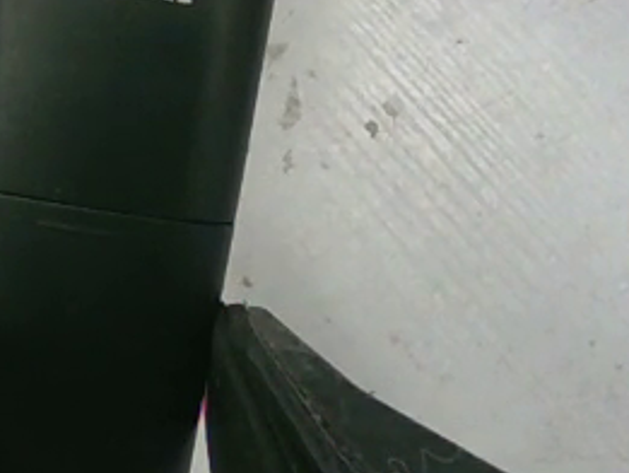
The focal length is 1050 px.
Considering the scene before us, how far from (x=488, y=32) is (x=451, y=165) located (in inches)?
1.34

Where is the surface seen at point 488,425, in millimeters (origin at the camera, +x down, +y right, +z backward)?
(46, 41, -275)

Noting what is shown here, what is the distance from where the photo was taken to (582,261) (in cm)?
27.5

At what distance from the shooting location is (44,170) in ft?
0.408

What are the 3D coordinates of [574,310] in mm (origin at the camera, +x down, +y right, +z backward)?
(17, 61, -275)

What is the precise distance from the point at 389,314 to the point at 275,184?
43 millimetres

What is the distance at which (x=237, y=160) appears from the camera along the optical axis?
0.435 feet

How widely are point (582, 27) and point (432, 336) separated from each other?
3.31 inches

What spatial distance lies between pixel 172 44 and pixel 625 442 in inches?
7.44

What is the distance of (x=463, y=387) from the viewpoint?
0.275 meters

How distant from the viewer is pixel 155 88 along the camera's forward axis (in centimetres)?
12.5

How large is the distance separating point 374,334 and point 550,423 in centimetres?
4.6

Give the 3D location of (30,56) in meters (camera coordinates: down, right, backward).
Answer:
(-0.022, -0.034, -0.121)

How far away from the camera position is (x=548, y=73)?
27.4cm

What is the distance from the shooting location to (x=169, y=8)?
123 millimetres

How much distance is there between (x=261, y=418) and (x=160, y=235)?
0.031 meters

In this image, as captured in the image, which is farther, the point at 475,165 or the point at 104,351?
the point at 475,165

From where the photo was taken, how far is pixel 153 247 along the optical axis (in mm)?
128

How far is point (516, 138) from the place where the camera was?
0.901ft

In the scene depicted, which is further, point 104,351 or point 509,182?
point 509,182
